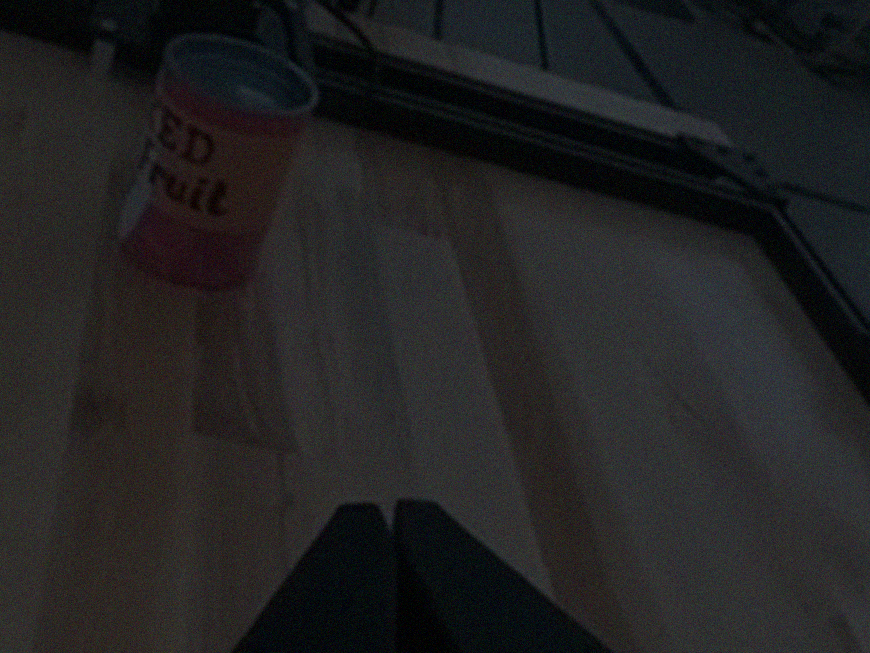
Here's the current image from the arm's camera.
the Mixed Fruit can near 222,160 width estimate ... 5.5 centimeters.
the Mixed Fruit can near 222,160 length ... 10.2 centimeters.
